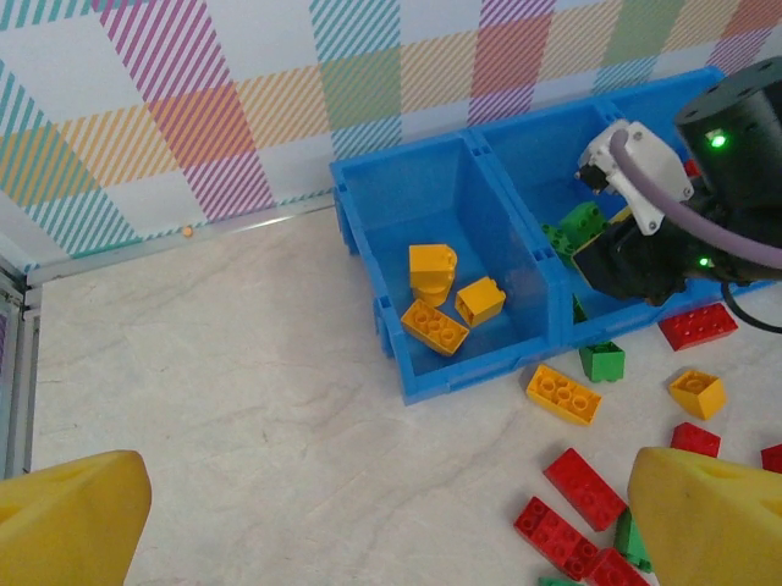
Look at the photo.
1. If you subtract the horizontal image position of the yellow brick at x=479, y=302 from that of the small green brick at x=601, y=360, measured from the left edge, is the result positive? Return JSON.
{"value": "yes"}
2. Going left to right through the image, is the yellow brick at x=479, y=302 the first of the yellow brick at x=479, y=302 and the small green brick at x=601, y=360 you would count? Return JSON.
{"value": "yes"}
